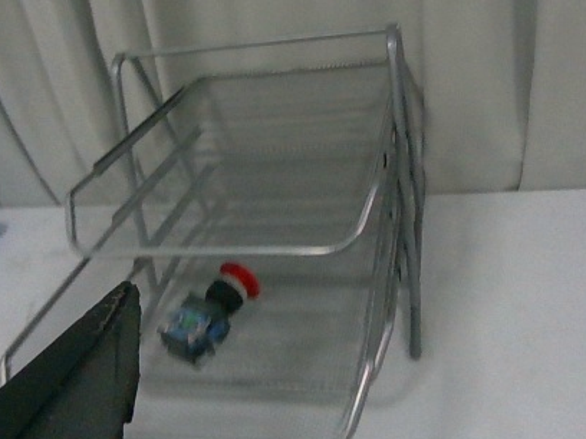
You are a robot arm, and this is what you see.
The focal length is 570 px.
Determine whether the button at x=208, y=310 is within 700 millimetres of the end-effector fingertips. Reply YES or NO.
YES

